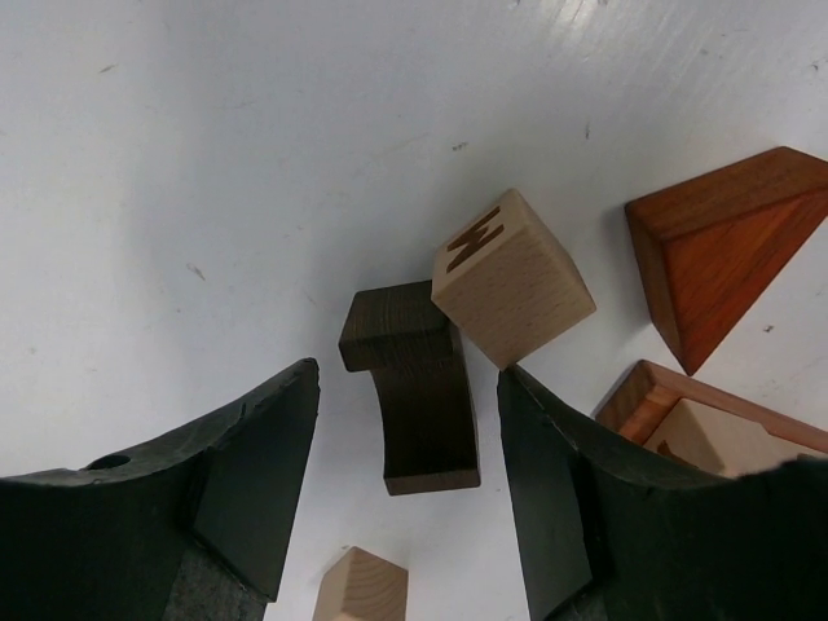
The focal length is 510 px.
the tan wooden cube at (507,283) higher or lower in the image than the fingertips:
higher
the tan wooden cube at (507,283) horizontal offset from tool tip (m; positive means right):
+0.025
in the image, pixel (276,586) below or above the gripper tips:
below
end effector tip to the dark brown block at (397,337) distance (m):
0.021
